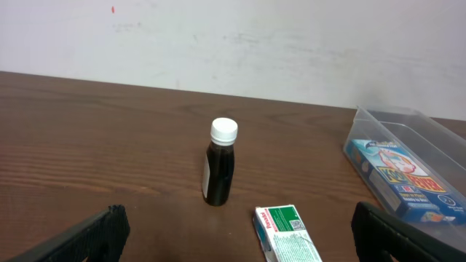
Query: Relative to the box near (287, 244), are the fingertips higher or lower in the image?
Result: The fingertips are higher in the image.
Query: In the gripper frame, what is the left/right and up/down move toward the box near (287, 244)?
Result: To center the box near (287, 244) on the tool axis, the gripper moves 5.5 centimetres right and 13.8 centimetres down.
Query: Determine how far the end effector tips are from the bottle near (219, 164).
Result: approx 18.3 centimetres
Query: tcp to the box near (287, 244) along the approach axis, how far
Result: Estimated 9.6 centimetres.
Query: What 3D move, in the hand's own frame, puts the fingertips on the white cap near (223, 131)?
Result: Move the gripper 1.1 centimetres left, 4.1 centimetres down and 16.2 centimetres forward.
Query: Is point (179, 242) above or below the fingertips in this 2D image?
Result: Point (179, 242) appears below the fingertips in the 2D image.
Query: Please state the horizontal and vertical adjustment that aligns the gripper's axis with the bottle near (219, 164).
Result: To line the gripper up with the bottle near (219, 164) in its own frame, it should move 1.6 centimetres left and 8.4 centimetres down.
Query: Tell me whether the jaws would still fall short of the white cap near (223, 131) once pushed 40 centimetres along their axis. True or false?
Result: false
